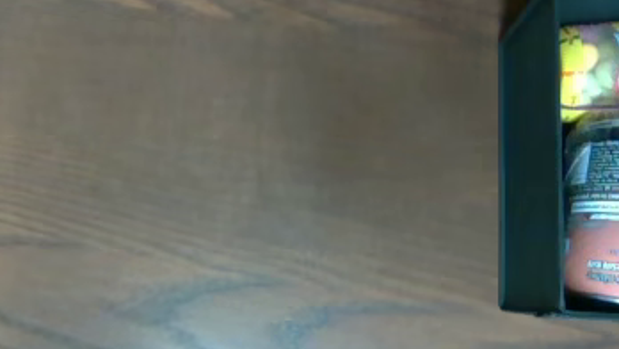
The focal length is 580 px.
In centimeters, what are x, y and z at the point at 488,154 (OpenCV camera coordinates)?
(11.6, -1.2, 41.0)

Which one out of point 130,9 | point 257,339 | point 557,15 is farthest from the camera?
point 130,9

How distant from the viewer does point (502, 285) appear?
391mm

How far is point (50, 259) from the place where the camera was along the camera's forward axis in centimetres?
39.0

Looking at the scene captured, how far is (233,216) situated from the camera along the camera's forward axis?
0.40 metres

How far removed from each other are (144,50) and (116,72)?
0.086 ft

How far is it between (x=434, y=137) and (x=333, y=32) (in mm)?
102

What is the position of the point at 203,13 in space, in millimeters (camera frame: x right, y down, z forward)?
(-79, -118, 428)

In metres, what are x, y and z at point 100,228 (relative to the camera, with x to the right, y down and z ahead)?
(-0.150, 0.038, 0.395)

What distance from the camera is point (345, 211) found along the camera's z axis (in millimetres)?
401

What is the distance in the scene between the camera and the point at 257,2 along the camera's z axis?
43.0 cm

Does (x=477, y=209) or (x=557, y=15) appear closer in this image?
(x=557, y=15)

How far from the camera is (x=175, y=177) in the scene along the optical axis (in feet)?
1.32

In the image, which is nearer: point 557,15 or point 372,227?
point 557,15

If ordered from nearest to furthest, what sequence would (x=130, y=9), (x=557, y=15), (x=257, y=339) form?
(x=557, y=15), (x=257, y=339), (x=130, y=9)

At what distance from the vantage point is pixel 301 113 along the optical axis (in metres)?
0.41

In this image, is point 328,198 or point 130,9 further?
point 130,9

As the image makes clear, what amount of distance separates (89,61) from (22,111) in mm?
63

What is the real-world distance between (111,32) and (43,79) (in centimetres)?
6.2

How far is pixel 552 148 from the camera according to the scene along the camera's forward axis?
1.103 feet

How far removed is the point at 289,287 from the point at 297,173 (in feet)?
0.26

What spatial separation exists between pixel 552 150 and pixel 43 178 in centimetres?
33.0

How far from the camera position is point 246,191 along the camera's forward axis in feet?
1.32
